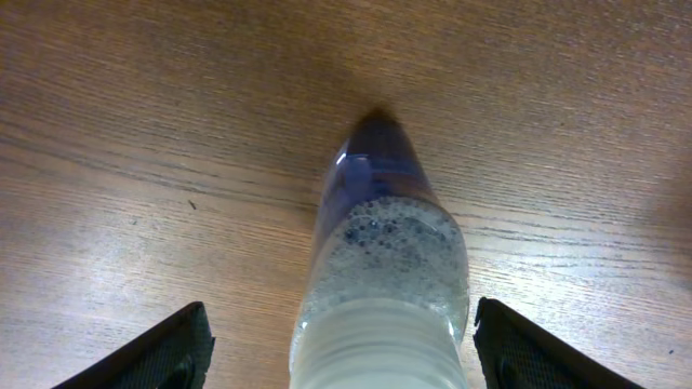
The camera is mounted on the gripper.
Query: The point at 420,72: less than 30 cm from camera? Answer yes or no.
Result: yes
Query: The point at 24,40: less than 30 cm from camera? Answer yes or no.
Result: yes
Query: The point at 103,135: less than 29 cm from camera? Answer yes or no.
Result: yes
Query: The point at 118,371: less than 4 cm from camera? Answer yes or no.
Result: no
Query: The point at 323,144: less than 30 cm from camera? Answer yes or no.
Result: yes
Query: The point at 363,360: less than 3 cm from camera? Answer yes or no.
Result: no
